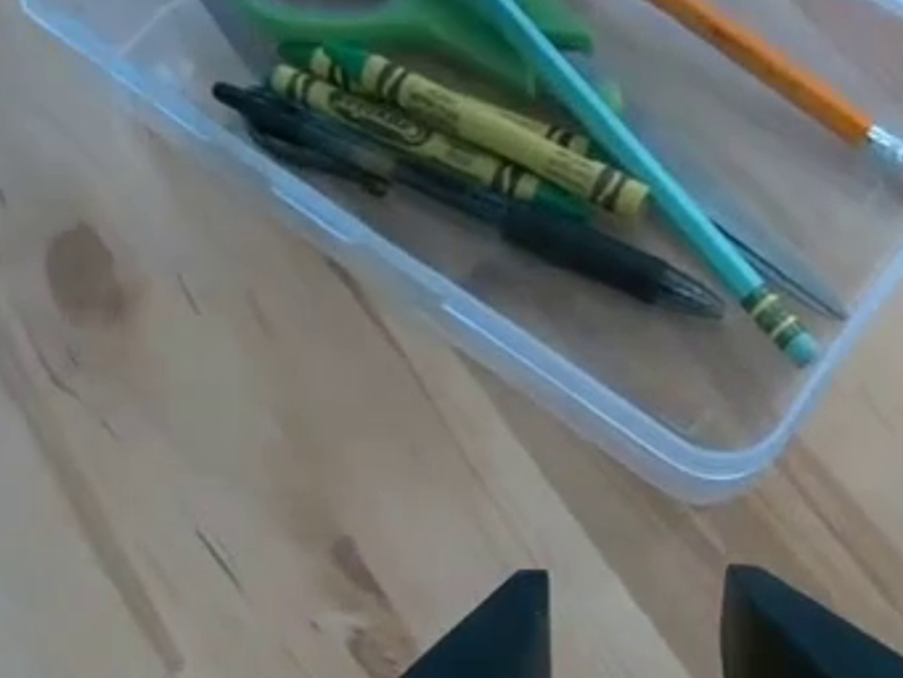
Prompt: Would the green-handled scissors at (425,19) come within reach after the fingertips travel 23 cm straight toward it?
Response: Yes

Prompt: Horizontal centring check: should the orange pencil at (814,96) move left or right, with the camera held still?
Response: Left

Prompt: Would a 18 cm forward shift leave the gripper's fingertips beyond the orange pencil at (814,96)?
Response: Yes

